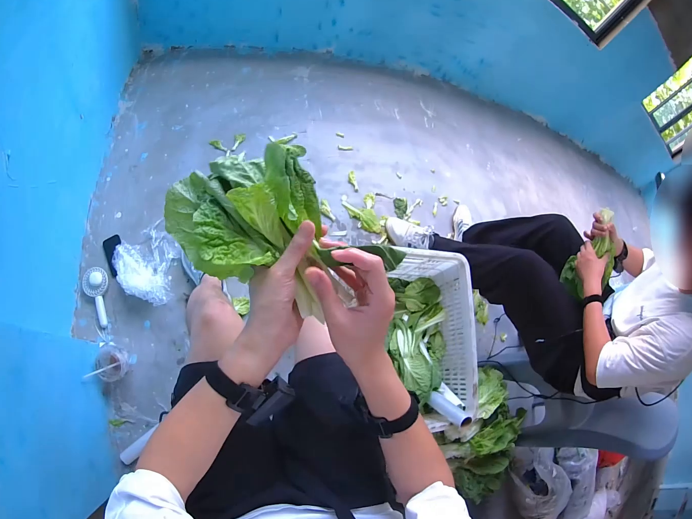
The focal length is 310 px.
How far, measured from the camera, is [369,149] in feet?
4.513

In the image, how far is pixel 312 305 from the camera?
354 mm

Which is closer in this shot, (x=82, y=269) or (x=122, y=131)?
(x=82, y=269)

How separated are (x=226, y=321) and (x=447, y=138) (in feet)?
5.156

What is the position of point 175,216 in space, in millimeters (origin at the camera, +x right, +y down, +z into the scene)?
(-199, -53, 326)

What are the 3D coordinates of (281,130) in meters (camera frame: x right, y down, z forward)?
(-0.267, -0.561, 1.250)

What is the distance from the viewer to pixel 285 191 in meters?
0.315

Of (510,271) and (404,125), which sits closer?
(510,271)

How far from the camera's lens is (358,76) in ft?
5.031

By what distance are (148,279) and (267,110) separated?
89.2 cm

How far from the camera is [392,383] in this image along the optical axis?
34.5cm

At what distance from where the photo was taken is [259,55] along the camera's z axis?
131.1cm

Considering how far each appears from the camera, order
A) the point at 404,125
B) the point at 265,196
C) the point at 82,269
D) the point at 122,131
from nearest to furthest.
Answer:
the point at 265,196 → the point at 82,269 → the point at 122,131 → the point at 404,125

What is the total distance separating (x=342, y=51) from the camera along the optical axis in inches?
58.15

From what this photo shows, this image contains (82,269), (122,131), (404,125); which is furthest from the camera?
(404,125)

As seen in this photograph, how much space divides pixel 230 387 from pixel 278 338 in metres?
0.076

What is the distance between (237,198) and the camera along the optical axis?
30.9 cm

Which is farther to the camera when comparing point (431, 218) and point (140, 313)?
point (431, 218)

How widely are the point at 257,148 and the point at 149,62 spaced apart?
2.665 ft

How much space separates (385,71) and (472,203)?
0.928m

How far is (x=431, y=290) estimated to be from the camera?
108.7 cm

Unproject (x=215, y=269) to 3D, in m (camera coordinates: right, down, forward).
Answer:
(-0.148, 0.011, 0.334)

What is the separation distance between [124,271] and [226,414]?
0.788 metres
